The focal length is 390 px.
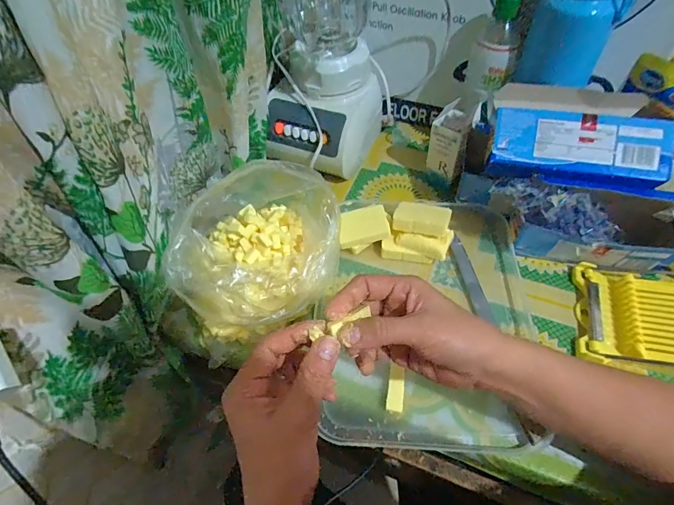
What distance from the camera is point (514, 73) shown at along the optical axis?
502 mm

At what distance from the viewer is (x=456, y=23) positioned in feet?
1.706

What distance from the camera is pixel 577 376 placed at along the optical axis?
290 mm

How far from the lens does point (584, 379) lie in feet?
0.953

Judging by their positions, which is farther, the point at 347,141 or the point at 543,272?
the point at 347,141

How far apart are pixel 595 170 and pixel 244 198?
378 millimetres

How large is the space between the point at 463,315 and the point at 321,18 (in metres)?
0.436

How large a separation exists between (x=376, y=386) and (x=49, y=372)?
0.295m

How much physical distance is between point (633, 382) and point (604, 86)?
424mm

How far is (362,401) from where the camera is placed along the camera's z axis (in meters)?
0.385

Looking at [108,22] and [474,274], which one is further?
[474,274]

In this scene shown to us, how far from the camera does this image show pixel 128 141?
310 millimetres

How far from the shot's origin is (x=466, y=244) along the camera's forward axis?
0.505 metres

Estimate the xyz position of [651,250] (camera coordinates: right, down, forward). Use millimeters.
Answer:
(353, -2, 421)

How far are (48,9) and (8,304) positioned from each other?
212 mm

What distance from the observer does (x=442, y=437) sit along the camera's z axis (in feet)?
1.212

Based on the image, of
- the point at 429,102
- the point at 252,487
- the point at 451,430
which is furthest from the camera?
the point at 429,102

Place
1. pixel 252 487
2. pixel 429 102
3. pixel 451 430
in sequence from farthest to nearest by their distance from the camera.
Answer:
pixel 429 102
pixel 451 430
pixel 252 487

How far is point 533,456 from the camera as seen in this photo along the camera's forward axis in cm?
35.3

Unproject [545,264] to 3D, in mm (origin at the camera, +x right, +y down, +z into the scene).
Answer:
(266, 16, 481)

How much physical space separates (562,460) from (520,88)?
44.8cm

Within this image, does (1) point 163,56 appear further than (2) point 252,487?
Yes

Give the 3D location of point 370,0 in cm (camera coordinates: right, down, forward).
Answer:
(4.9, -35.4, 54.4)
